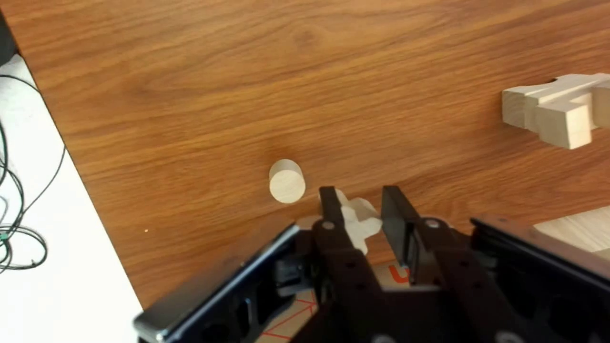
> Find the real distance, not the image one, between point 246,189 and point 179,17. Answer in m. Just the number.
0.142
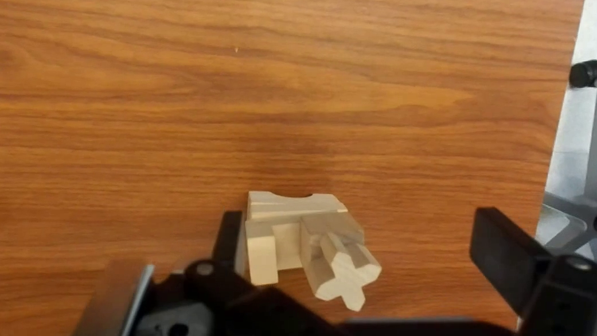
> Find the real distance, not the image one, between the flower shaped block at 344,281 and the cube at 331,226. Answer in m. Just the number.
0.037
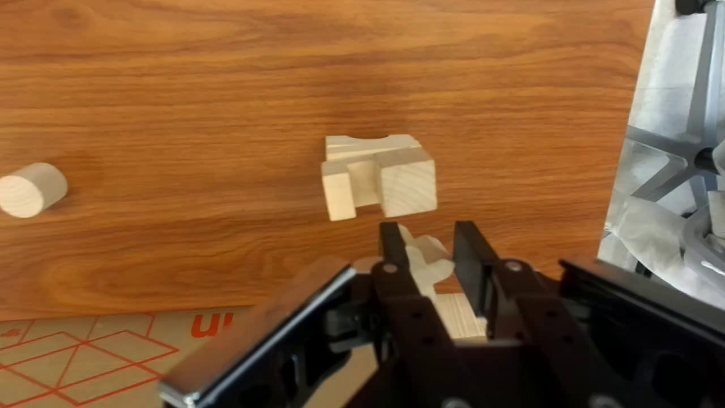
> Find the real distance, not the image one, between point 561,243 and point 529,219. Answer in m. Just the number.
0.040
